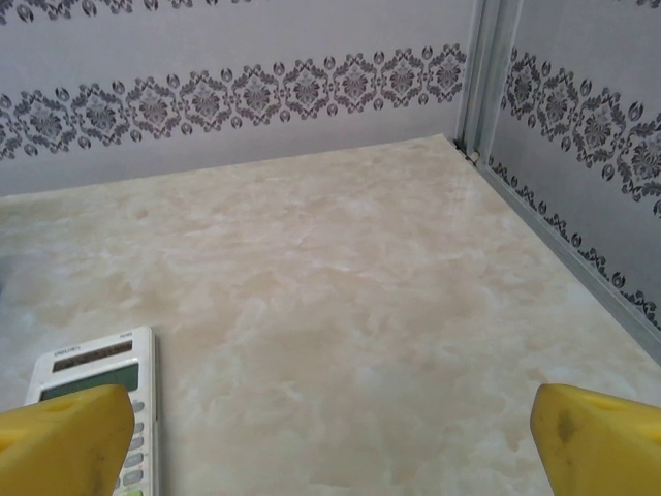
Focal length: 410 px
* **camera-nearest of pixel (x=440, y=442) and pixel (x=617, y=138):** pixel (x=440, y=442)
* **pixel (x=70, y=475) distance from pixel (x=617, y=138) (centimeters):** 42.1
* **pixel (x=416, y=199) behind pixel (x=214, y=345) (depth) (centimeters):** 12.7
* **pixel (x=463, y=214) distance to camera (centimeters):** 39.6
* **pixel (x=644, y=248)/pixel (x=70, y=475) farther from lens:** pixel (x=644, y=248)
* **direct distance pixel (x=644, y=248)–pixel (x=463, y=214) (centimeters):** 14.9
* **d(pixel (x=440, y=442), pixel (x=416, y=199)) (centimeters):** 25.0
